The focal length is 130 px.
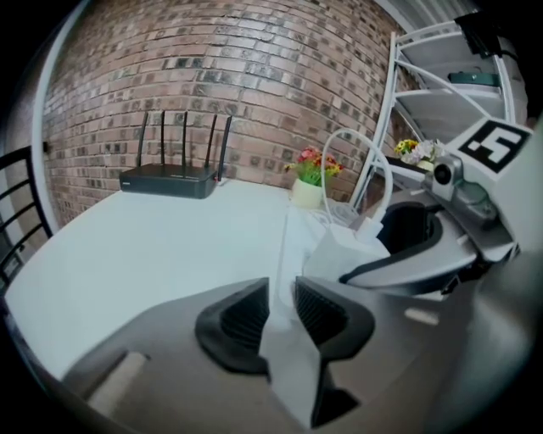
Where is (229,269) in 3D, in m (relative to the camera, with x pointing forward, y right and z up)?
(0.140, -0.053, -0.064)

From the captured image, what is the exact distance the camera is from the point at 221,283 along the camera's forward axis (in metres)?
0.120

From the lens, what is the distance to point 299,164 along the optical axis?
0.380m

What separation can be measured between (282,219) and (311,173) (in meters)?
0.177

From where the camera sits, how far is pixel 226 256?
156mm

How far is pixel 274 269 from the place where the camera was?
157 millimetres

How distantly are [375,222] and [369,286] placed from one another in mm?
45

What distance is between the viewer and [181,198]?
0.256 meters

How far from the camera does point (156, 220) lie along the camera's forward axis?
6.66 inches

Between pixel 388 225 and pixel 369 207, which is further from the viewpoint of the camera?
pixel 369 207

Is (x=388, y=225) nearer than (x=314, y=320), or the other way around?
(x=314, y=320)

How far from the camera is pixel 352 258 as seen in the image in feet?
0.261

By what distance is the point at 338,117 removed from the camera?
0.447 metres

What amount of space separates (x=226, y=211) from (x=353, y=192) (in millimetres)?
623

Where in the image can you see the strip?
[288,370]

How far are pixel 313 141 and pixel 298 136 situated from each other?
2.89 inches

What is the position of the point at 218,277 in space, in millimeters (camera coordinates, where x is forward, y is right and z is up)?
(126, -62, -69)

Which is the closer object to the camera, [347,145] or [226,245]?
[226,245]
